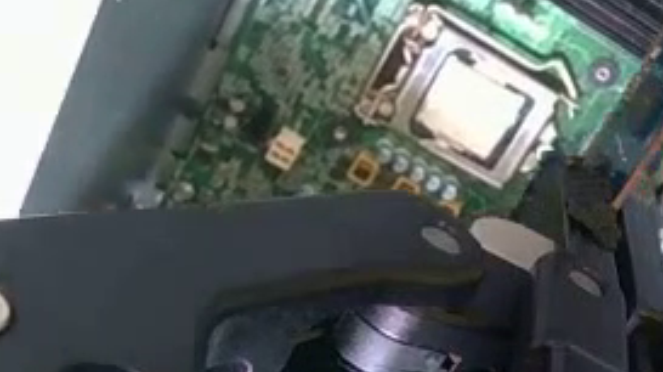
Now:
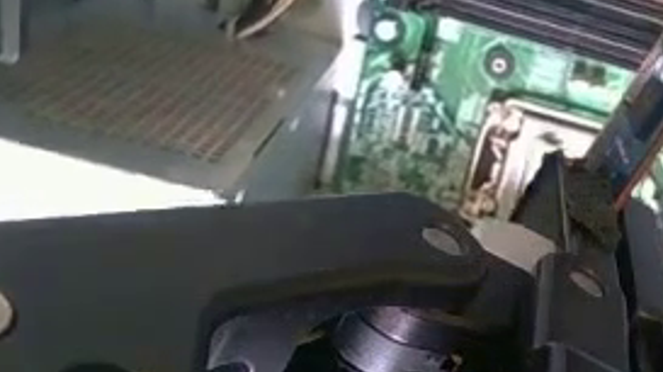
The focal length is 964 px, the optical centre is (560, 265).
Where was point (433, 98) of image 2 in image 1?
out of view
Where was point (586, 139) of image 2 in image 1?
[499, 67]
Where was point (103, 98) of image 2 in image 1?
out of view
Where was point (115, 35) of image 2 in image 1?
out of view
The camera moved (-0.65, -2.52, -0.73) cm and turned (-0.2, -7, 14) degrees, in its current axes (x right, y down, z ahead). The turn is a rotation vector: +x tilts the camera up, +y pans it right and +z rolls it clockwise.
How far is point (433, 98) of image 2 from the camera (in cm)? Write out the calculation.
In image 1: out of view, so can't triangulate
Depth: about 36.8 cm
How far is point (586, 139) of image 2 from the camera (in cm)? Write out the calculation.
In image 1: (499, 67)
Lens distortion: small
Corrected for the turn = (499, 67) rotated by (0.2, 7, -14) degrees = (569, 70)
Shift in y = 70 - 139 = -69 px
Pixels from centre = 70 - 265 = -195 px
Depth = (focal length * move down - pixels from centre * move ahead) / shift = (964 * (-2.52) - (-195) * (-0.73)) / (-69) = (-2429.28 - 142.35) / (-69) = -2571.63 / (-69) = 37.3 cm
